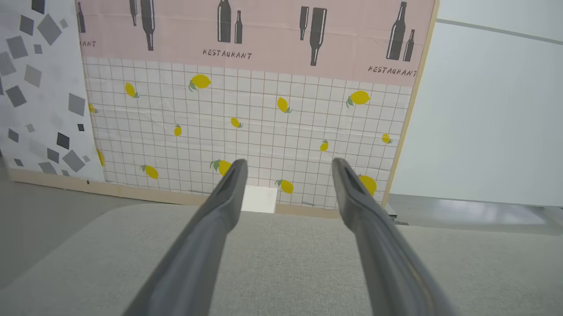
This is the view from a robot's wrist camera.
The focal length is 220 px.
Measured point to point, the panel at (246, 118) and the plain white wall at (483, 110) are 1085 mm apart.
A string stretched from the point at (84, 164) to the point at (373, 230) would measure 1294 mm.
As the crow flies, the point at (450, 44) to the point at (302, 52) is 662 mm.
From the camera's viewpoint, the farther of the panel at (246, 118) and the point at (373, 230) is the panel at (246, 118).
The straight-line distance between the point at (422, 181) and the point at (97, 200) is 1608 mm.
